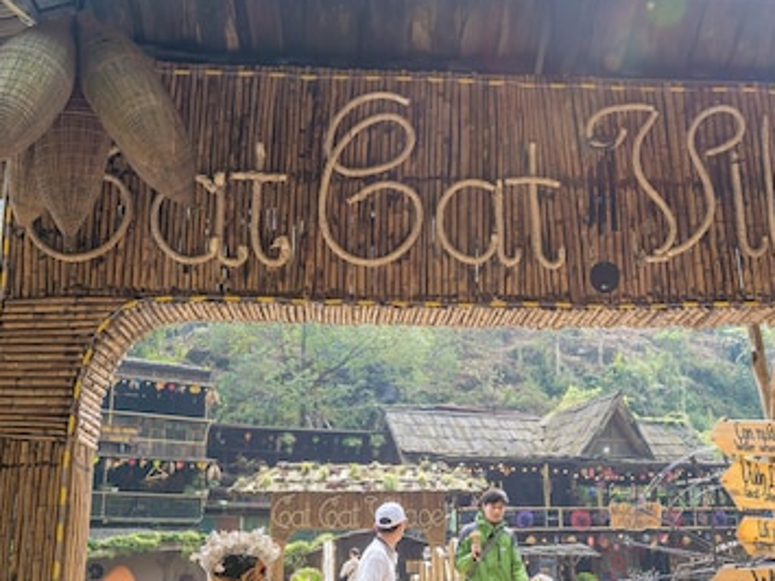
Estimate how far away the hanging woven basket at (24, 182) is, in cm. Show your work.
Opposite edges: (15, 155), (30, 225)
Real size ≈ 30.3 cm
Size in the image = √((30 - 15)² + (225 - 155)²) = 72 px
Focal length ≈ 980 px
Depth = focal length · real size / size in the image = 980 · 30.3 / 72 = 412.4 cm
